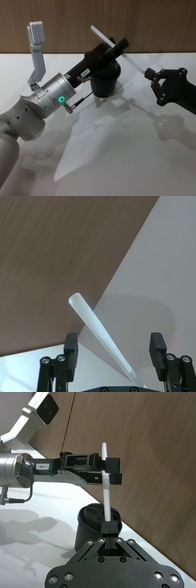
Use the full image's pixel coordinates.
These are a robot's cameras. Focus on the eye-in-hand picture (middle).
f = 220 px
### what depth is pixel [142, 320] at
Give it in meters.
0.697 meters

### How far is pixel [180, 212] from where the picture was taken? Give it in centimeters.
64.3 centimeters

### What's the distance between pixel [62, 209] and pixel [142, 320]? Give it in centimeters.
44.0 centimeters

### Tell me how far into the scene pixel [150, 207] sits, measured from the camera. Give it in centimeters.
69.1 centimeters

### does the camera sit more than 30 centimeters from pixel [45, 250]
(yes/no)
yes

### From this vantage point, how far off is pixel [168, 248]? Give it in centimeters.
66.1 centimeters

